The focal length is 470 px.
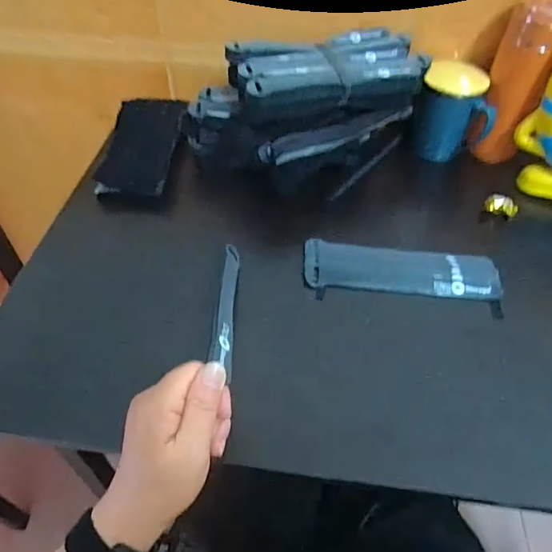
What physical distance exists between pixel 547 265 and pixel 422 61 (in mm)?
272

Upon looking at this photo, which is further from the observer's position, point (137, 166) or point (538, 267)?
point (137, 166)

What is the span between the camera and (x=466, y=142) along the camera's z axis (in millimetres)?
609

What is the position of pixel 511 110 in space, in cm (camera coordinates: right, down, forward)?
(28.2, -19.8, 56.4)

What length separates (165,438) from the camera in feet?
1.022

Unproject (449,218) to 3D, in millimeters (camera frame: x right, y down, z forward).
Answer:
(223, -75, 607)

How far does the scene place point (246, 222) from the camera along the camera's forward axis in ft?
1.914

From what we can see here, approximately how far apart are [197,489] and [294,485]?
236 mm

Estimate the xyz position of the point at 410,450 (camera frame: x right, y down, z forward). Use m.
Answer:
(0.145, 0.189, 0.509)

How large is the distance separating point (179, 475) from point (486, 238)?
17.49 inches

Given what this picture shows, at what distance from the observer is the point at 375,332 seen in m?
0.542

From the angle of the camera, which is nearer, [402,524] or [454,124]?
[402,524]

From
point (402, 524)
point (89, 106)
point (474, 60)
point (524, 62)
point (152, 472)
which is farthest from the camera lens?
point (89, 106)

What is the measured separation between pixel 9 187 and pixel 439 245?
2.605 ft

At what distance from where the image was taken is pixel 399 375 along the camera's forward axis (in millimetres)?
526

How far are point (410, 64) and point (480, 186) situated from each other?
0.191 meters

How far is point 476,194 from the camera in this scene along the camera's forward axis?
2.018 ft

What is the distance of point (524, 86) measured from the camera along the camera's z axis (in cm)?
54.5

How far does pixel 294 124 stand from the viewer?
1.765 ft

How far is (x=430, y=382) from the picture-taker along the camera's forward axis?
1.668ft

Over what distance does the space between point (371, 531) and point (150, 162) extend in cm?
49.3

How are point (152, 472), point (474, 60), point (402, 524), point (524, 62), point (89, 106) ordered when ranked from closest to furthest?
point (152, 472), point (402, 524), point (524, 62), point (474, 60), point (89, 106)

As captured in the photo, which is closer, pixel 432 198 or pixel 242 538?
pixel 242 538
